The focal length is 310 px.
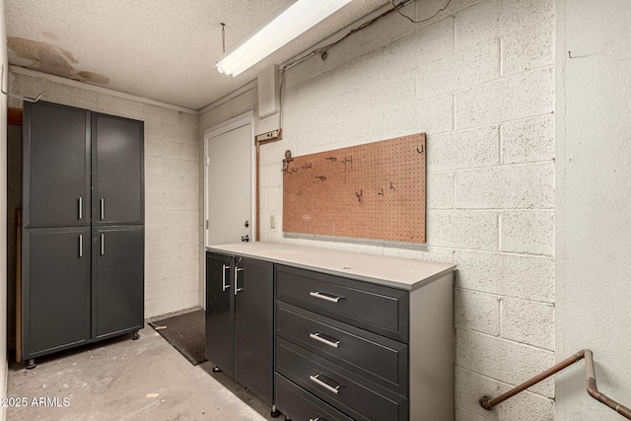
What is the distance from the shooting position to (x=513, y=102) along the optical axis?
4.83ft

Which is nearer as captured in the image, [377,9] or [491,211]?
[491,211]

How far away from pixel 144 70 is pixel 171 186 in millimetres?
1379

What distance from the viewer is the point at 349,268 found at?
155cm

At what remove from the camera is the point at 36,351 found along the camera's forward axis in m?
2.47

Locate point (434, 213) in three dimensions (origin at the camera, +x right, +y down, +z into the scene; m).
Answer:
(0.68, 0.02, 1.75)

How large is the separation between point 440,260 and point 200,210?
3.15 meters

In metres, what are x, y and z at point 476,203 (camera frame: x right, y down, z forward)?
(0.84, -0.04, 1.59)

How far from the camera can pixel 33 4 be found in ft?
6.31

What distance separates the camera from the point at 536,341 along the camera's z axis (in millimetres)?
1403

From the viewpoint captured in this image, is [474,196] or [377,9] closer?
[474,196]

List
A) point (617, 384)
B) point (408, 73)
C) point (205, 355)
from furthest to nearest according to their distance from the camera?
1. point (205, 355)
2. point (408, 73)
3. point (617, 384)

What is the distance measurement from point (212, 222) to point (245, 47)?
227 cm

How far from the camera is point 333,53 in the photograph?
90.4 inches

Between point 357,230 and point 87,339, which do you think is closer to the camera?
point 357,230

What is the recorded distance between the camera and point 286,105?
2.70 metres

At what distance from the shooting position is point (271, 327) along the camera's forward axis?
1.86 metres

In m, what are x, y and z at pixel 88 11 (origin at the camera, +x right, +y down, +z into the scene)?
(-1.48, -1.30, 2.00)

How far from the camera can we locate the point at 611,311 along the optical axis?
4.01ft

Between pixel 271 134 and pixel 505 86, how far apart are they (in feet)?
6.13

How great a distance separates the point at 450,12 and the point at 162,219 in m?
3.49

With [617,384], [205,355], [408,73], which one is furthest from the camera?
[205,355]

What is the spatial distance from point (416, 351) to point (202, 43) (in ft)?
8.43
